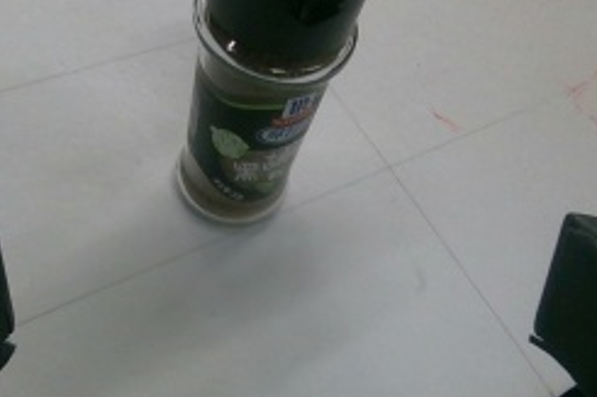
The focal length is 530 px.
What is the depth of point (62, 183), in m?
0.190
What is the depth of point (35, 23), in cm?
21.9
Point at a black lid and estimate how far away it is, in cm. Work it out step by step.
Position in the image: (288, 23)
Edge pixels: (213, 24), (354, 24)
Apparent span = 354 − 213 = 141 px
Actual span ≈ 3.3 cm
Depth = focal length × actual span ÷ apparent span = 530 × 3.3 ÷ 141 = 12.4 cm
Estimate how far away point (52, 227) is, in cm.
18.2
